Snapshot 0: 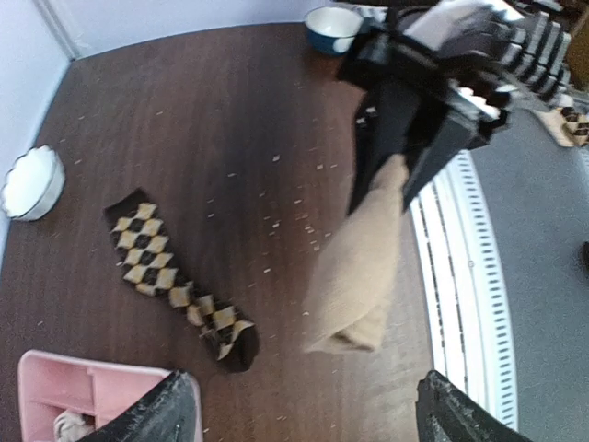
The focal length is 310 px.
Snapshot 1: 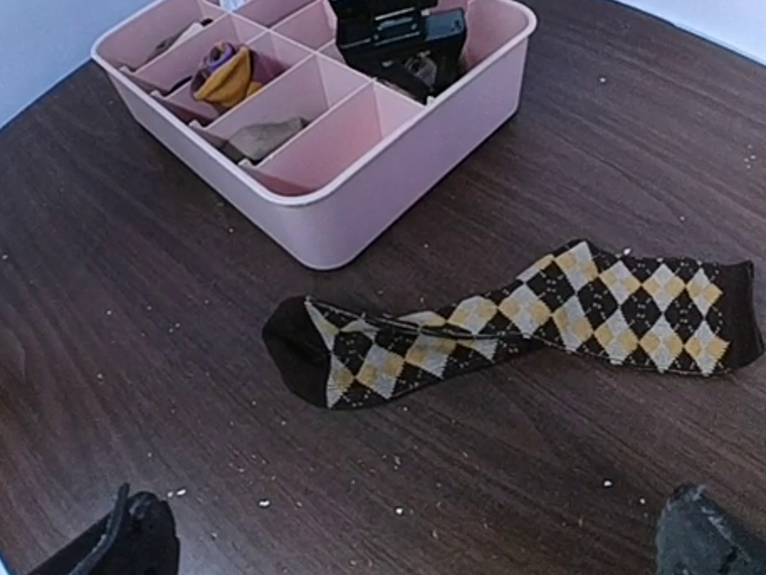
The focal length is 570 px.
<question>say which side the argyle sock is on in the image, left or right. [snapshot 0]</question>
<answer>Left.</answer>
